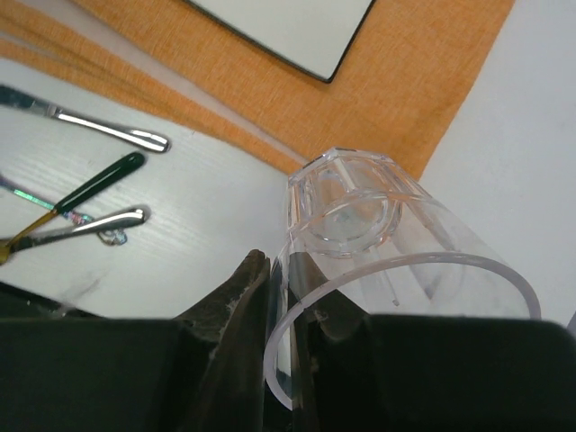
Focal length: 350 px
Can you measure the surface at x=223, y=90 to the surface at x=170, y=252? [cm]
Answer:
15.4
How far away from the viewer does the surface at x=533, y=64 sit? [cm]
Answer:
35.4
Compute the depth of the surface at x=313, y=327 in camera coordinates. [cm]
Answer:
7.1
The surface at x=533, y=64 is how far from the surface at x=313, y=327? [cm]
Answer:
41.4
